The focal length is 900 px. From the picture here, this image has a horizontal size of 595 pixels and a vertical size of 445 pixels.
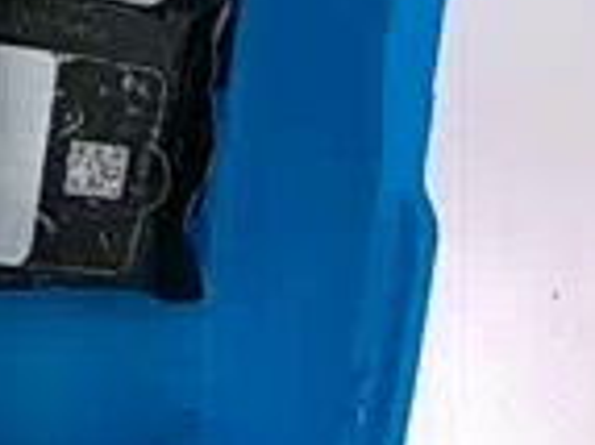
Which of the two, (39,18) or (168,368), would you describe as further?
(168,368)

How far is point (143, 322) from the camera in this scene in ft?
0.89

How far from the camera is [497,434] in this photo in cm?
33.5

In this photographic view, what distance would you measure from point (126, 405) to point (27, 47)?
117 millimetres

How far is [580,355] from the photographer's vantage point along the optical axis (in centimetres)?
34.6

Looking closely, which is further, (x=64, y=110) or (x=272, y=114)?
(x=272, y=114)

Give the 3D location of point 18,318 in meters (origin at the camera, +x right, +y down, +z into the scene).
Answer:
(-0.078, 0.027, 0.257)

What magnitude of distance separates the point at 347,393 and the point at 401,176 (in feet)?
0.18

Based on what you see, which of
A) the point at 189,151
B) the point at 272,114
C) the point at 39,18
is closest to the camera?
the point at 39,18

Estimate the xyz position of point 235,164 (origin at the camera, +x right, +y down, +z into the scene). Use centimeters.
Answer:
(-1.8, -1.7, 27.1)

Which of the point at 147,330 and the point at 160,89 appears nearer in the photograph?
the point at 160,89

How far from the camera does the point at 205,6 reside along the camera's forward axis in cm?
22.2

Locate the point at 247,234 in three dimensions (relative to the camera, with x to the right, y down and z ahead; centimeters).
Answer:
(-1.4, 0.4, 26.5)

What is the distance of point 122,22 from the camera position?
210 millimetres

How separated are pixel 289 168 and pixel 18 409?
0.342 ft

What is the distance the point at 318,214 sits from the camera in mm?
238

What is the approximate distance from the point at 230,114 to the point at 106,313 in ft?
0.23

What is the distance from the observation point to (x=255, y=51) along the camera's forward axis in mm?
263

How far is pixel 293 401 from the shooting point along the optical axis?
24.3cm

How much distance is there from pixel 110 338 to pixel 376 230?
0.09 m

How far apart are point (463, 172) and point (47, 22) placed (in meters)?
0.16

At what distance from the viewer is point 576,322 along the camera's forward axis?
34.3cm

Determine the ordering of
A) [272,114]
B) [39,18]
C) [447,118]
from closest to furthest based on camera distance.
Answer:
[39,18]
[272,114]
[447,118]
